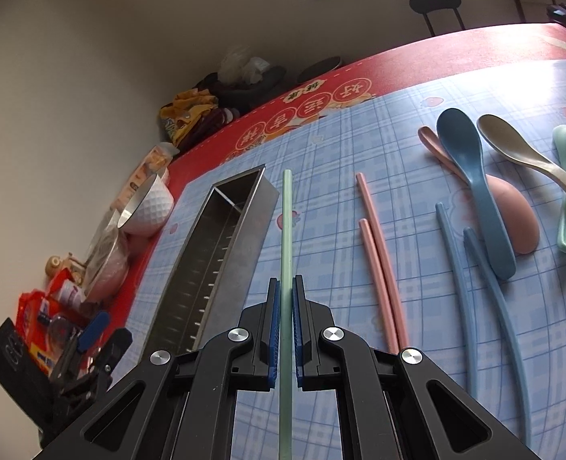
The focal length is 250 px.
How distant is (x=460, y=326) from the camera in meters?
0.11

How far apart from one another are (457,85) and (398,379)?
0.33 m

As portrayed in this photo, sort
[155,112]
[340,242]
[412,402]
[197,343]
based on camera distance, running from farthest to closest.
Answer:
1. [155,112]
2. [340,242]
3. [197,343]
4. [412,402]

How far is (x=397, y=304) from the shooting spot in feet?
0.46

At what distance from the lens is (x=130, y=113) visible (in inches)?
31.92

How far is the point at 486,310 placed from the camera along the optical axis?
105 mm

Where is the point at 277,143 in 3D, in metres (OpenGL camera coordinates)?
(-0.008, 0.135, -0.374)

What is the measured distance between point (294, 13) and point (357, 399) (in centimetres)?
127.0

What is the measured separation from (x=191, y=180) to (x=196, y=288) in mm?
328

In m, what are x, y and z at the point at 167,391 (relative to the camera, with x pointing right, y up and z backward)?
(-0.033, -0.046, -0.055)

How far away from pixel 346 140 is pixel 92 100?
3.243ft

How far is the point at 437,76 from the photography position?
0.24 metres

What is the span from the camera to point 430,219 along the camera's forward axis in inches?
6.37

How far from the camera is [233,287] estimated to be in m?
0.21

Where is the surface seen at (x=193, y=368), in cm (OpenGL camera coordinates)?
(-2.8, -4.4, -6.7)

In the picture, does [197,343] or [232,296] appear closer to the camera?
[197,343]

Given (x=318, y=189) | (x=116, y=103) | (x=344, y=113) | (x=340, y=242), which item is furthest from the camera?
(x=116, y=103)

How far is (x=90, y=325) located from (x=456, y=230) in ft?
1.18

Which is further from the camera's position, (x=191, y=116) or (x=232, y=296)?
(x=191, y=116)

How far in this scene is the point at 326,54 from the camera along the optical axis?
3.116 feet

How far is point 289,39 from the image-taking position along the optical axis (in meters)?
0.92

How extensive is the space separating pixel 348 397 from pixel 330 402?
0.339ft

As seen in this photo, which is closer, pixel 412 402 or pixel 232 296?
pixel 412 402
